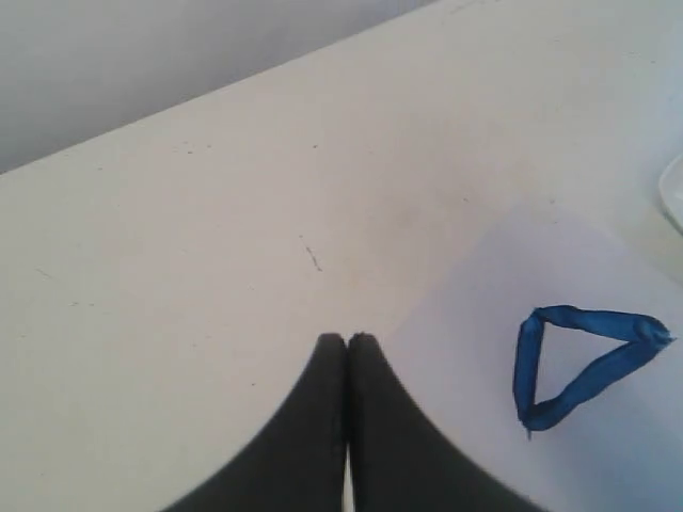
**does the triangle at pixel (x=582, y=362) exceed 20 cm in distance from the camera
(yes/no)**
yes

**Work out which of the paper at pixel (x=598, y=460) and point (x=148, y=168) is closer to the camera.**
I'd say the paper at pixel (x=598, y=460).

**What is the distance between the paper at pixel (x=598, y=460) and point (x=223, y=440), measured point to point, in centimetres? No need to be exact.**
About 26 cm apart.

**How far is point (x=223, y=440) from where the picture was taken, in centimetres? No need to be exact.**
40 cm, roughly.

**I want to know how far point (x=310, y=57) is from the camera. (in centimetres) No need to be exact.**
Depth: 67 cm.

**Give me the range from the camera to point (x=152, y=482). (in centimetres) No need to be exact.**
Maybe 39 cm.

